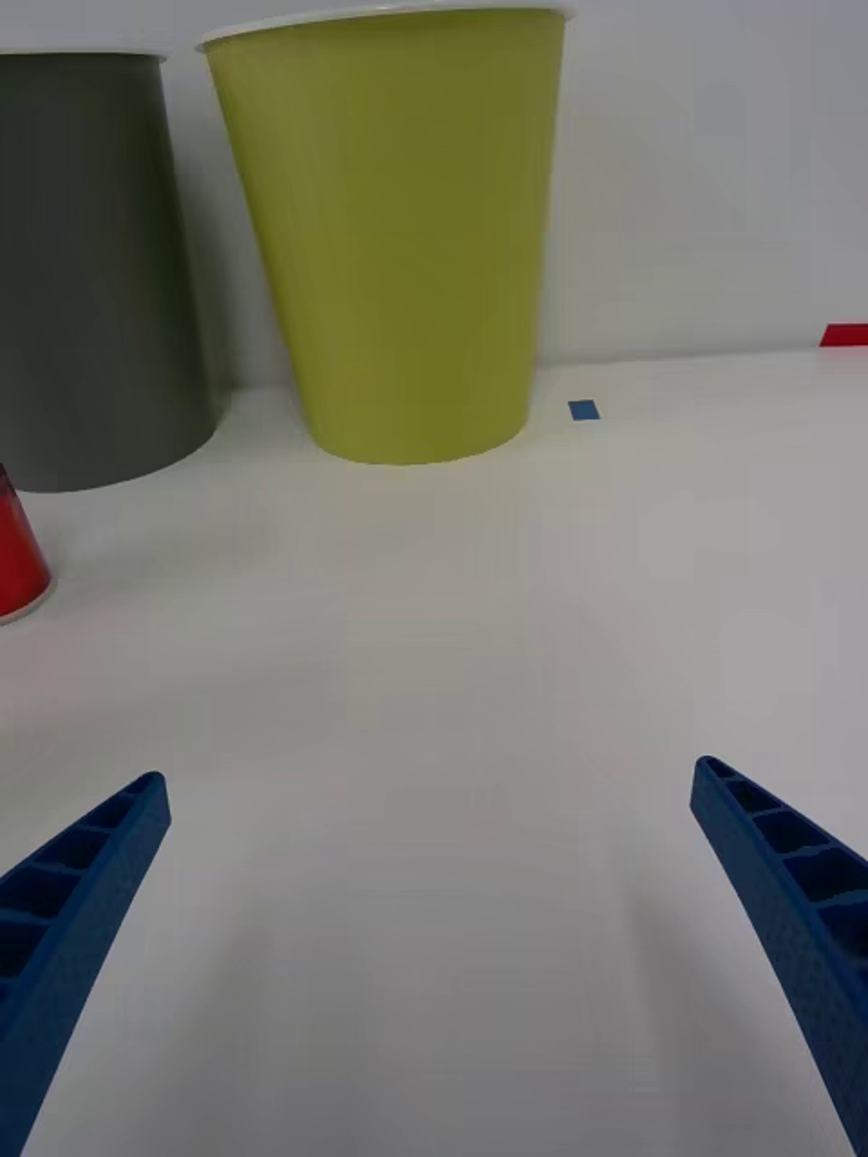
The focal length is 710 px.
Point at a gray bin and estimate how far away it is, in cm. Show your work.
Position in the image: (91, 272)
Endpoints: (112, 51), (112, 483)
Size in the image = 483 - 51 = 432 px
True size ≈ 23.8 cm
Depth = focal length × true size / size in the image = 710 × 23.8 / 432 = 39.1 cm
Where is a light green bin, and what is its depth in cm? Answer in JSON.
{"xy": [400, 234], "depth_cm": 37.2}
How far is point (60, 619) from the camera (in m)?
0.34
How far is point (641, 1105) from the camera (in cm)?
16.3
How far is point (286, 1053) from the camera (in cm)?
17.8
